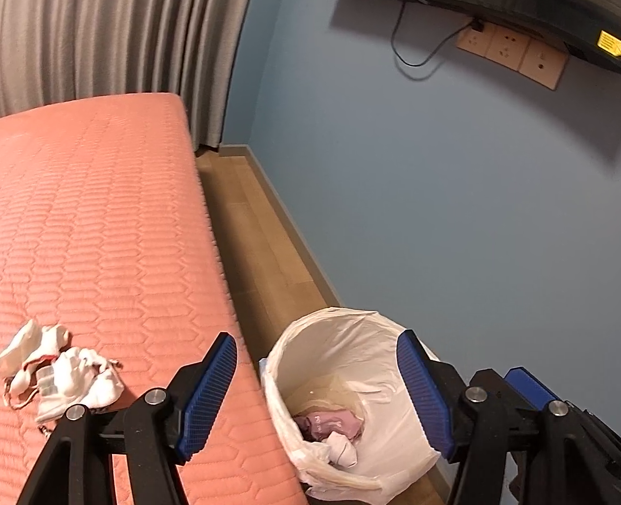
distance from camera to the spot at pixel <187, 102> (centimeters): 139.7
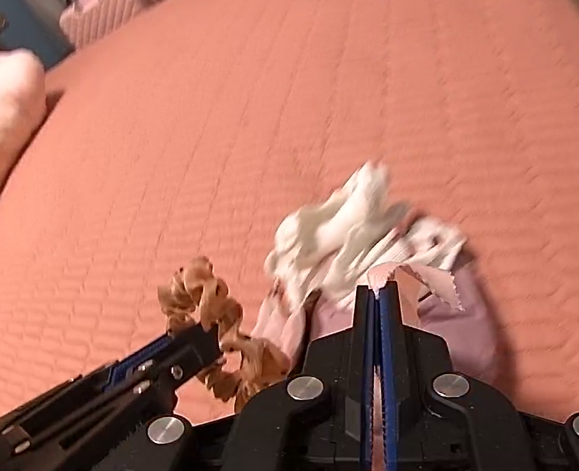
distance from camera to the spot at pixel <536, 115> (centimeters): 34.4
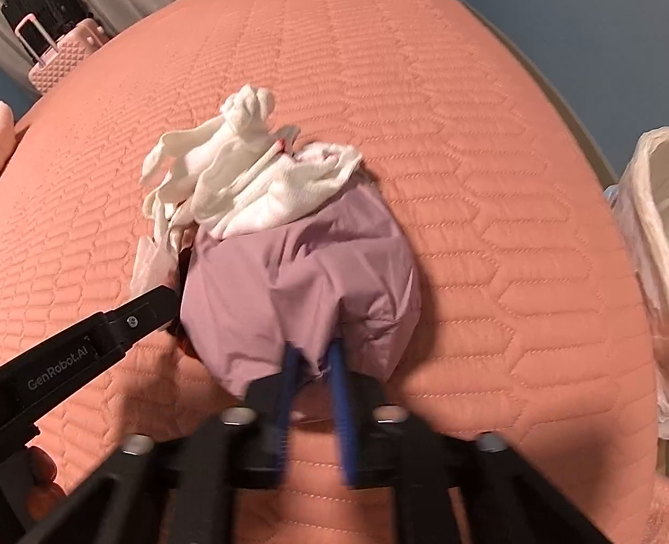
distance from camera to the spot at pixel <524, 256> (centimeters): 16.2
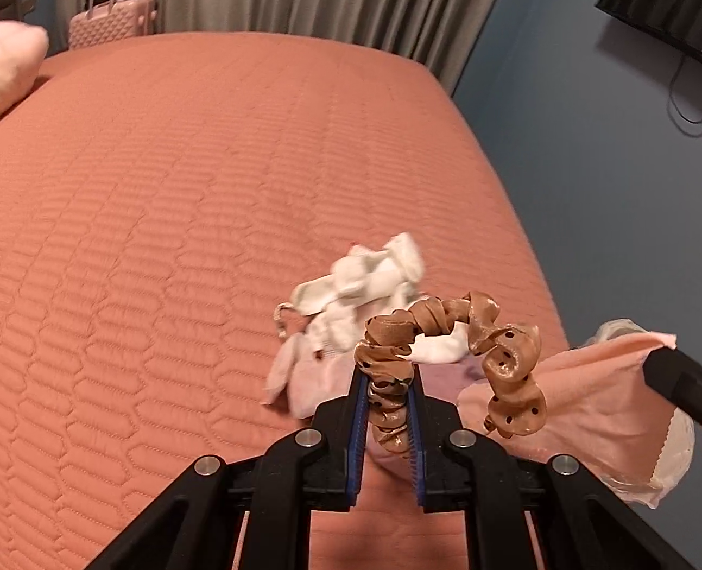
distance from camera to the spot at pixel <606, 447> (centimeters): 9.4
